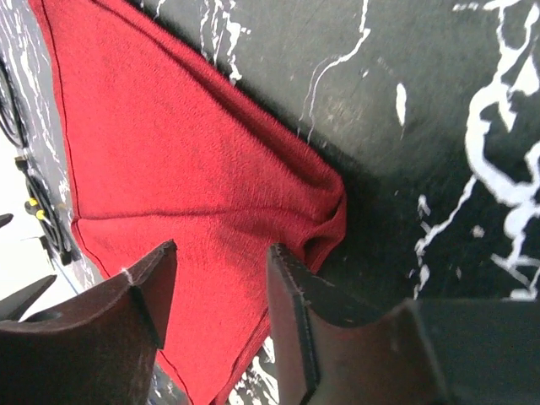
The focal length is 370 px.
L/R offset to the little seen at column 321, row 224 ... right: 37 mm
